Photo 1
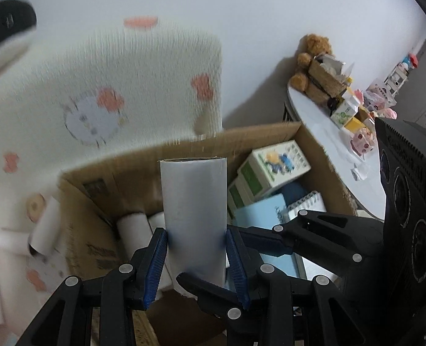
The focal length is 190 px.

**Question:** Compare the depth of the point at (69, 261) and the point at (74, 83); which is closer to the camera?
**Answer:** the point at (69, 261)

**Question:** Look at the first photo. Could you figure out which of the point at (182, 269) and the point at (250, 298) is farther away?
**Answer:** the point at (182, 269)

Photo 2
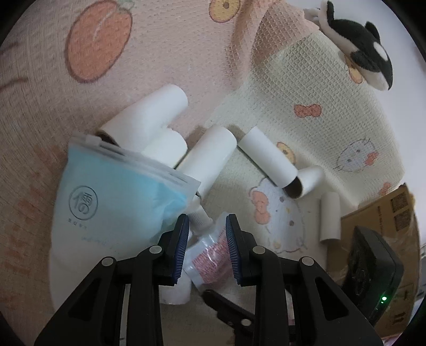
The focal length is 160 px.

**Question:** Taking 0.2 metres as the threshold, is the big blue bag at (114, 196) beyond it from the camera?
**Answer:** no

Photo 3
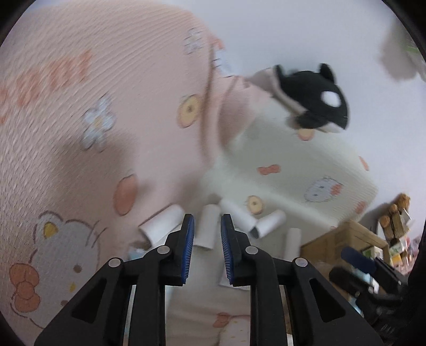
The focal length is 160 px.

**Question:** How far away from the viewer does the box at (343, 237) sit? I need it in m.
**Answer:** 0.229 metres

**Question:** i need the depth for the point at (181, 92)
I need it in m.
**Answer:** 0.283 metres

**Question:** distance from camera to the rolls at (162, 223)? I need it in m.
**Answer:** 0.299 metres

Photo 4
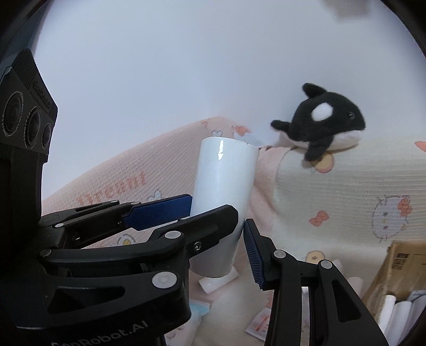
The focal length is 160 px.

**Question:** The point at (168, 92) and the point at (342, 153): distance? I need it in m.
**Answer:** 0.539 metres

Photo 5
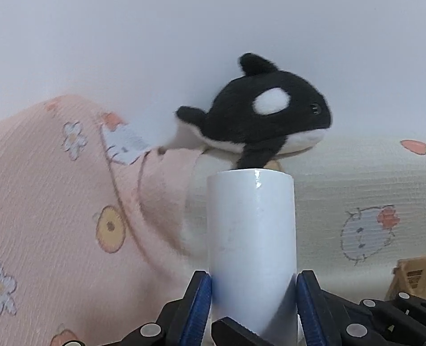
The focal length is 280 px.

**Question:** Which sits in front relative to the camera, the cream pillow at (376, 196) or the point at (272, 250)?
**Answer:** the point at (272, 250)

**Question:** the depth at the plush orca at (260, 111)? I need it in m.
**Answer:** 0.357 metres

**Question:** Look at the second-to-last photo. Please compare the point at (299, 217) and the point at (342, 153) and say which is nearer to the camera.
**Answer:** the point at (342, 153)

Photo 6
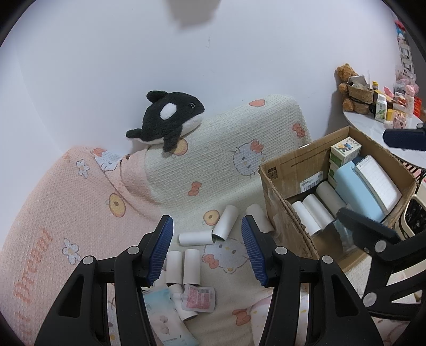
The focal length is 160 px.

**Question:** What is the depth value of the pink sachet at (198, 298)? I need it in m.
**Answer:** 0.301 metres

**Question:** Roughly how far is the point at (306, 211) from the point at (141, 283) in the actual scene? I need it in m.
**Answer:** 0.393 metres

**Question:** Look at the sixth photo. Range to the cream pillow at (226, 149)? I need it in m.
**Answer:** 0.449 metres

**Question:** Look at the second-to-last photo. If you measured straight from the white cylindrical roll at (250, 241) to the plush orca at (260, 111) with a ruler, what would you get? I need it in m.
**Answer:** 0.271 metres

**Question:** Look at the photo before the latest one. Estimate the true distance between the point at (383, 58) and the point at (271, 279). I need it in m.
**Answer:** 0.462 metres

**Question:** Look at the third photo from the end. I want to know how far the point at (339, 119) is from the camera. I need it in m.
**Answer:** 0.221 metres

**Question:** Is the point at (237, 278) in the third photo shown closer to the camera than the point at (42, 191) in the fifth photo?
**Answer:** yes

